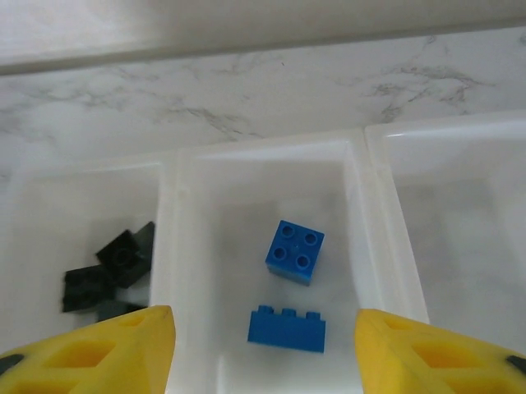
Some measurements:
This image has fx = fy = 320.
How far apart are the fingertips and the blue lego at pixel (283, 330)? Round it. roughly 0.12 meters
Tell me the sideways offset of the marble at pixel (116, 110) relative to the end effector. Round it. left by 0.16 meters
Does the TCP fall short of the marble at pixel (116, 110) after 0.1 meters along its heading? True or false? true
